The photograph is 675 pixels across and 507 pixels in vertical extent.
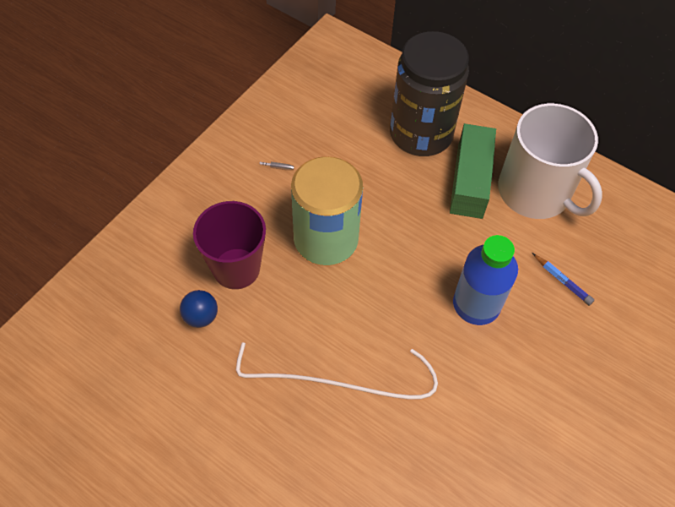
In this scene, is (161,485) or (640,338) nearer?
(161,485)

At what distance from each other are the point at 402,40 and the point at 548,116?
0.528 m

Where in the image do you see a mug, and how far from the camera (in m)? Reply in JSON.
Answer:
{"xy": [542, 179], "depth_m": 0.831}

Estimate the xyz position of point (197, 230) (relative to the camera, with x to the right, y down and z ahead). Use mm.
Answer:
(-145, -24, 786)

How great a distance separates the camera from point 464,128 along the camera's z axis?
0.907 m

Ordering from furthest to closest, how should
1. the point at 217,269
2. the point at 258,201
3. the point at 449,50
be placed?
1. the point at 258,201
2. the point at 449,50
3. the point at 217,269

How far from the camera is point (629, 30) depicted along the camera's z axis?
1048 mm

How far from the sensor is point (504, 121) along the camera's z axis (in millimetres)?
969

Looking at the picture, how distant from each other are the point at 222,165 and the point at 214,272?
0.174m

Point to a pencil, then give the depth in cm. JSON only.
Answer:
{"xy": [565, 280], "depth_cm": 84.2}

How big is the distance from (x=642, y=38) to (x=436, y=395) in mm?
604

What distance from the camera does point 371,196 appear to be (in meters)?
0.905

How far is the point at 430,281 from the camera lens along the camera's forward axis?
33.38 inches

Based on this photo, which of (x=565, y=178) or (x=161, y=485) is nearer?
(x=161, y=485)

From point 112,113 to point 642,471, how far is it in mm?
1656

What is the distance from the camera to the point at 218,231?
0.827m

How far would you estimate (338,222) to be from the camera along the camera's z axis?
0.778 m

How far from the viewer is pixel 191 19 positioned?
7.209 ft

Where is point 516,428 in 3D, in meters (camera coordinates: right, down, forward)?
(0.180, 0.176, 0.764)
